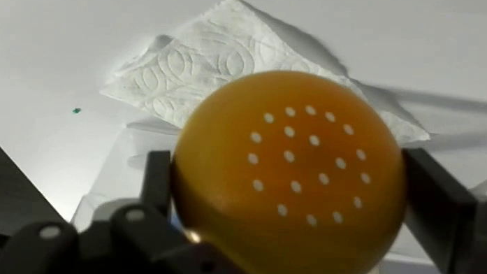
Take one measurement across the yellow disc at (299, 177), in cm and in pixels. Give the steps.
True size ~ 6.5 cm
Edge pixels: (173, 181), (404, 174)
Apparent size = sqrt((404 - 173)**2 + (181 - 174)**2) = 231 px
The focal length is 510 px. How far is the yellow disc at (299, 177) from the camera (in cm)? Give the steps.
Distance from the camera = focal length * true size / apparent size = 510 * 6.5 / 231 = 14.4 cm
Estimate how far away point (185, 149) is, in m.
0.147
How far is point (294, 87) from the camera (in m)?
0.151
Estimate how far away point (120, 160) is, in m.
0.423
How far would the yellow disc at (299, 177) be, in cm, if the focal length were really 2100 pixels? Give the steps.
Distance from the camera = focal length * true size / apparent size = 2100 * 6.5 / 231 = 59.1 cm
